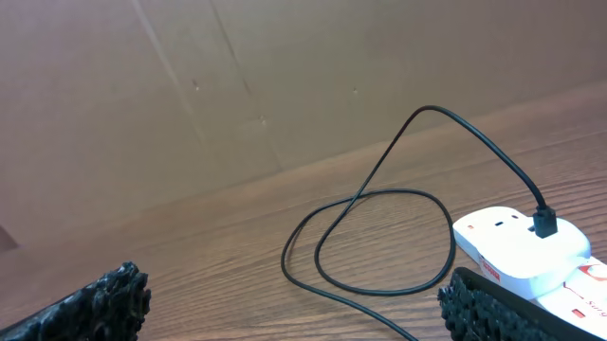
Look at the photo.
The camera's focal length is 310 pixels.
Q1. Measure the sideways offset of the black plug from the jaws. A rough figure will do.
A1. 7 inches to the right.

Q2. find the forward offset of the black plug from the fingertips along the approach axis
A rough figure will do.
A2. 5 inches.

